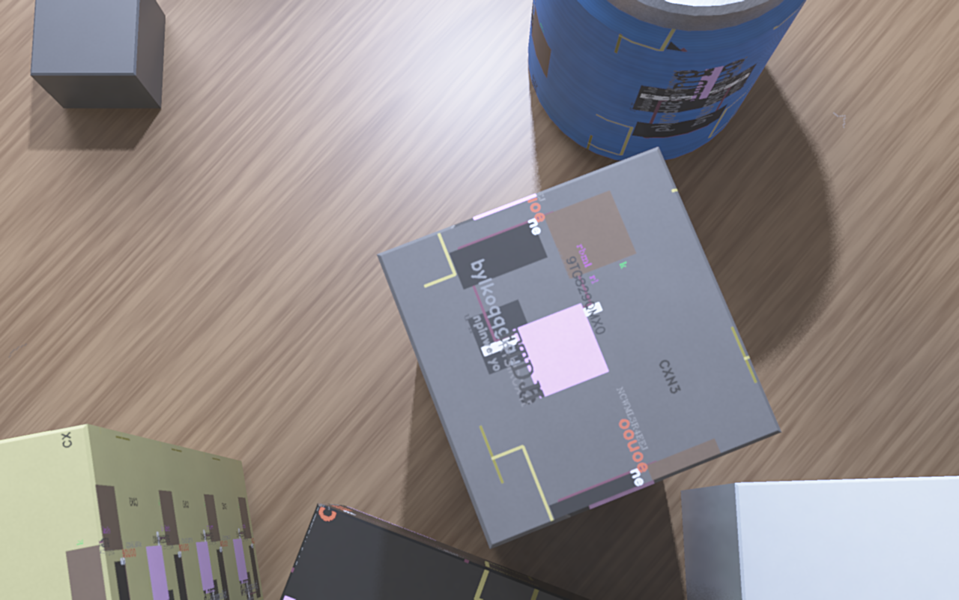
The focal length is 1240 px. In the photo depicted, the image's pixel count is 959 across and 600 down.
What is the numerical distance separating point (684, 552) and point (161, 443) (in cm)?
20.3

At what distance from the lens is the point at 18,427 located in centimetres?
46.1

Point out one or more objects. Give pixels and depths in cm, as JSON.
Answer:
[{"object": "block", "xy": [100, 52], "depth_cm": 44.7}]

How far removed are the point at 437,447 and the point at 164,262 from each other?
0.125m

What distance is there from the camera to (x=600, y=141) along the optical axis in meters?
0.458

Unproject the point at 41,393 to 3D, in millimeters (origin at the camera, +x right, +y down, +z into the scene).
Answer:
(-163, 35, 463)

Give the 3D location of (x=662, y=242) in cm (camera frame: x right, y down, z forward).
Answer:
(4.1, -1.3, 28.1)

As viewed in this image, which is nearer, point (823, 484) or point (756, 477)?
point (823, 484)

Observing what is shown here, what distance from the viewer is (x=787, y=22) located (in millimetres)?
370

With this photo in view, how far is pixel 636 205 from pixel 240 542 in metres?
0.214

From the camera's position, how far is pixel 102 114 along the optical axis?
1.582 feet

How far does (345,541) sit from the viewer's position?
0.378 metres

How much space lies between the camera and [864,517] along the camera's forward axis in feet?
1.171

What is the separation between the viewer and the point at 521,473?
0.272m

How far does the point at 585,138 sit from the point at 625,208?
0.185 meters

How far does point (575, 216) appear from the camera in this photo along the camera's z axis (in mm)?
282

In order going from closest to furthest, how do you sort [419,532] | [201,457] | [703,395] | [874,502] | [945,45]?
[703,395] → [874,502] → [201,457] → [419,532] → [945,45]

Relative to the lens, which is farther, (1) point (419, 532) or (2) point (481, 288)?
(1) point (419, 532)
